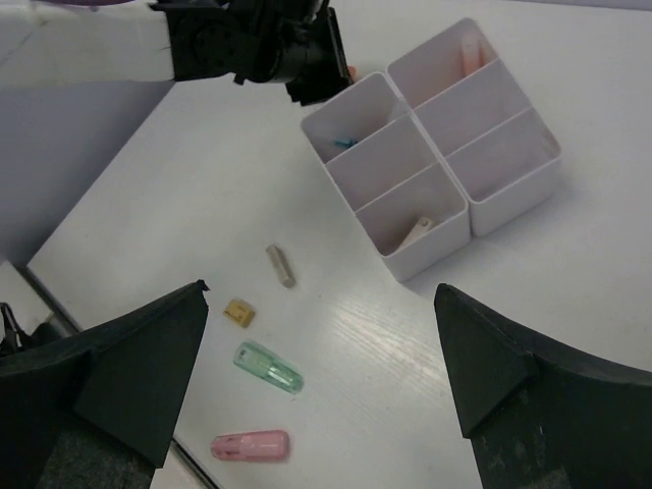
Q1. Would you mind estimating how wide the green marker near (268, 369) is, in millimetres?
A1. 29

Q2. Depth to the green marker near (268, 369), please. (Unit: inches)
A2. 16.7

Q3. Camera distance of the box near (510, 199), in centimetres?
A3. 37.2

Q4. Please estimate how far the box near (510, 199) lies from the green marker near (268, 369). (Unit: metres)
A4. 0.298

